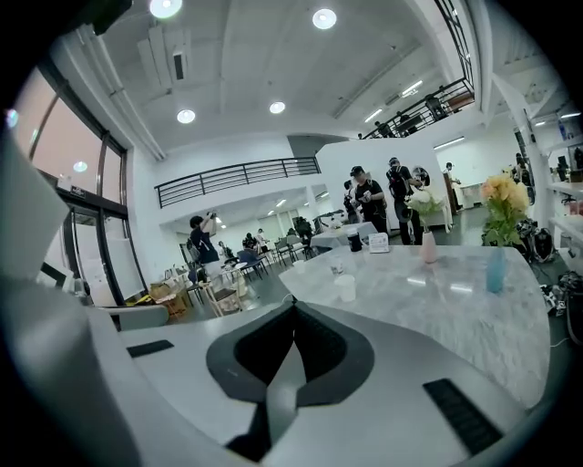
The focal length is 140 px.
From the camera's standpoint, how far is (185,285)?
2.767 meters

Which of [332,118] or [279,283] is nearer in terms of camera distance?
[279,283]

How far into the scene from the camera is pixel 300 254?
4466mm

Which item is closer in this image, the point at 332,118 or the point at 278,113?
the point at 278,113

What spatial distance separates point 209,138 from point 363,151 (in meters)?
5.100

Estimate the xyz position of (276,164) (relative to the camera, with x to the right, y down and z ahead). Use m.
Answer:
(-0.680, -2.658, 4.759)

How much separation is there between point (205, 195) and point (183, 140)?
2.210 meters

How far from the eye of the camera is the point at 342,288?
42.7 cm

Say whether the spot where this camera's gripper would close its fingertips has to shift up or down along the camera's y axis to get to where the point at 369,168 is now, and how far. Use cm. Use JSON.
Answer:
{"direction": "up", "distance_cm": 195.7}

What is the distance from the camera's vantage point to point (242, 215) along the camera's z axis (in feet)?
17.373

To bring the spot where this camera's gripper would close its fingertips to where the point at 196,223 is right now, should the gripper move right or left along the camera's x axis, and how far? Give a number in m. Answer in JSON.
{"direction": "left", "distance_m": 1.505}

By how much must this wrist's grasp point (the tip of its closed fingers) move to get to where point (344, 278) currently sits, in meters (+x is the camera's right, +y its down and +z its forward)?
(0.183, 0.097, 0.350)

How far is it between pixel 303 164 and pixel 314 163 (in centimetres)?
49.7

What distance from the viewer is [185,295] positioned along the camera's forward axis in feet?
8.023

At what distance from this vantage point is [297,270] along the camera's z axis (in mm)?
837

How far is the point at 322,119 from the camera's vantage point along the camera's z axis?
5.261m

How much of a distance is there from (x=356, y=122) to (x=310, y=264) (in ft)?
26.722

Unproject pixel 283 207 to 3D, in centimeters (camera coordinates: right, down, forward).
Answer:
(-46.5, -120.8, 573.9)

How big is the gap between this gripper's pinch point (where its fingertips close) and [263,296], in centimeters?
249.3

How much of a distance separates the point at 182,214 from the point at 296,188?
3.954 m

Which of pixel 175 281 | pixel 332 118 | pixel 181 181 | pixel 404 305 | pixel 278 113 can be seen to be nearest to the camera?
pixel 404 305

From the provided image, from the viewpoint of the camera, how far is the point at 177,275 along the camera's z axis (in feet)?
8.894

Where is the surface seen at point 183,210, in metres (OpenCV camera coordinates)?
(-3.487, -0.810, 3.593)

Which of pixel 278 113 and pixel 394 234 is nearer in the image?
pixel 394 234

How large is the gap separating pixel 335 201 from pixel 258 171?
2980 millimetres

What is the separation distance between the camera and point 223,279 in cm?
211.0

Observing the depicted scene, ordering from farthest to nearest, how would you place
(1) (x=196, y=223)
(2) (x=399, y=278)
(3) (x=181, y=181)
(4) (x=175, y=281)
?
(3) (x=181, y=181)
(4) (x=175, y=281)
(1) (x=196, y=223)
(2) (x=399, y=278)
